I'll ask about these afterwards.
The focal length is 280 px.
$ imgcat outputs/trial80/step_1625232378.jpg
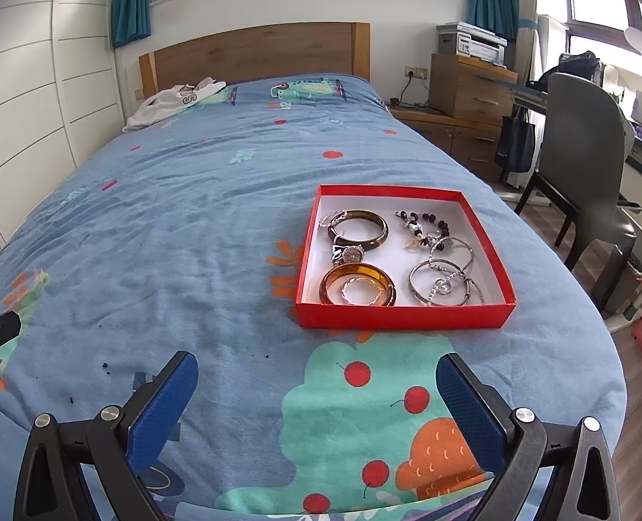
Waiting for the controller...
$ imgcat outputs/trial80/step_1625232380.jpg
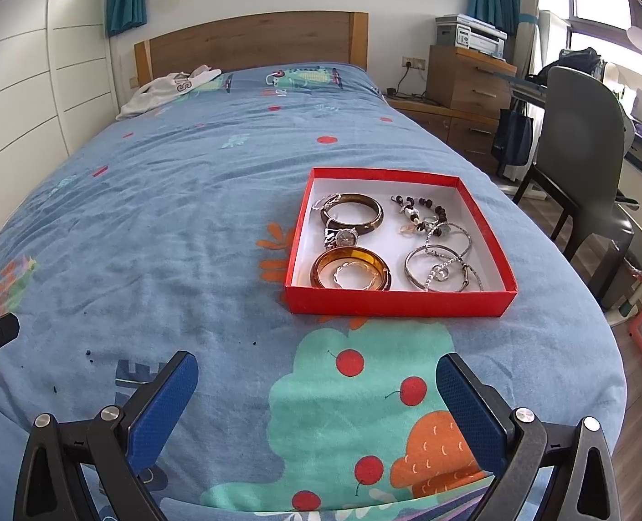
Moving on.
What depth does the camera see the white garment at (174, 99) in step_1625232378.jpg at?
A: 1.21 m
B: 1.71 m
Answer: A
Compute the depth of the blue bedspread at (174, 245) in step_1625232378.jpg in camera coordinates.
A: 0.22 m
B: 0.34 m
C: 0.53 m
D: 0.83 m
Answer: B
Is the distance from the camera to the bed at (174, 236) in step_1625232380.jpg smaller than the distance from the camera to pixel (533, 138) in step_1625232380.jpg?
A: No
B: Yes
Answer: B
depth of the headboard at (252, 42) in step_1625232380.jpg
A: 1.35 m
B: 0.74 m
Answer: A
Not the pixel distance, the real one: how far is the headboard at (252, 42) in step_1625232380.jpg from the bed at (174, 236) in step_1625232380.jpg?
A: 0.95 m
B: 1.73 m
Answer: B
